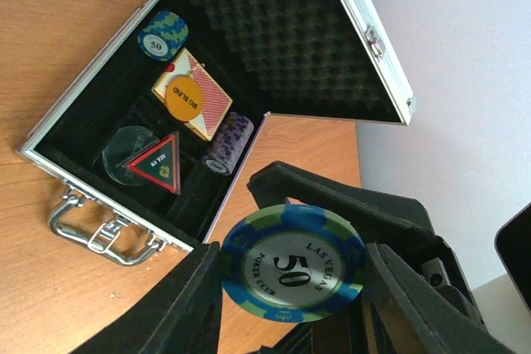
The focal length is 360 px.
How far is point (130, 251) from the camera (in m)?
0.368
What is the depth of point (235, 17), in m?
0.379
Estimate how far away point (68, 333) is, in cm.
31.7
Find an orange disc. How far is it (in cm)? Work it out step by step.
Pixel: (185, 100)
Opposite edges: (184, 75), (184, 121)
Size in pixels = 121 − 75 = 46 px
True size ≈ 5.0 cm
Depth = focal length × true size ÷ size in pixels = 360 × 5.0 ÷ 46 = 39.1 cm
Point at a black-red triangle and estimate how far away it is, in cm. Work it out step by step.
Pixel: (156, 163)
Opposite edges: (128, 164), (178, 162)
Size in pixels = √((178 − 128)² + (164 − 162)²) = 50 px
True size ≈ 5.4 cm
Depth = focal length × true size ÷ size in pixels = 360 × 5.4 ÷ 50 = 38.9 cm
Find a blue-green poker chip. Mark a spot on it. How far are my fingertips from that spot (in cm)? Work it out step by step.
Where the fingertips would meet: pixel (293, 264), depth ≈ 9.5 cm
Blue-green poker chip: pixel (292, 256), depth ≈ 9.5 cm
Ahead = object depth − fingertip depth = 9.5 − 9.5 = 0.0 cm
Right of the fingertips ≈ 0.0 cm
Down from the fingertips ≈ -0.2 cm
Straight-line distance = √(ahead² + right² + down²) = √(0.0² + 0.0² + (-0.2)²) = 0.2 cm
